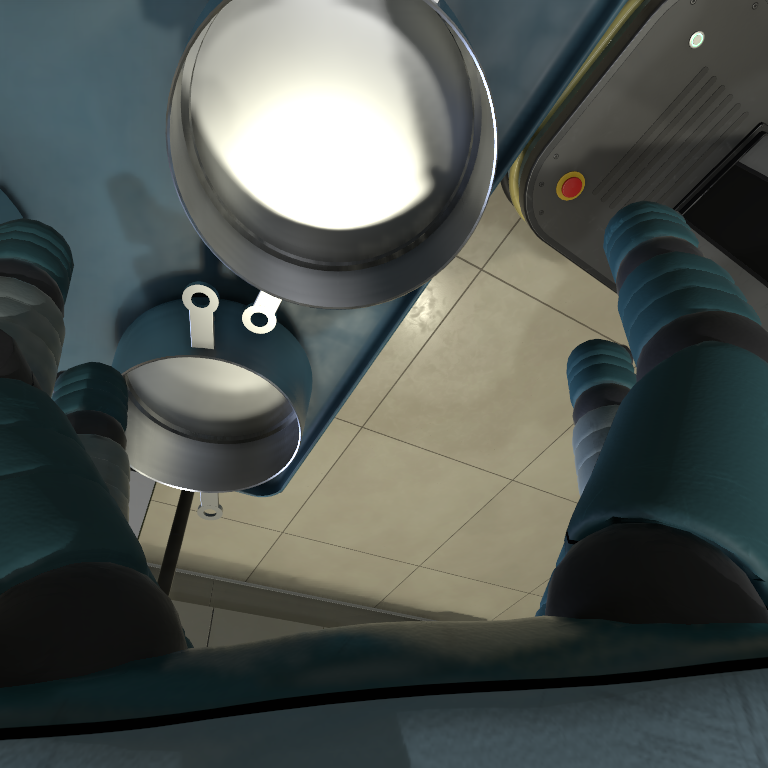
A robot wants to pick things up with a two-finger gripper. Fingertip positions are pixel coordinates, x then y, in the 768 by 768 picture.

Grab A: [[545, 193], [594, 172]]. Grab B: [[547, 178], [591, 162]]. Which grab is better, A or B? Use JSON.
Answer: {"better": "A", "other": "misses"}

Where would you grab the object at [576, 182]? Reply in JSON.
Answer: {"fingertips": [[557, 199], [584, 172]]}

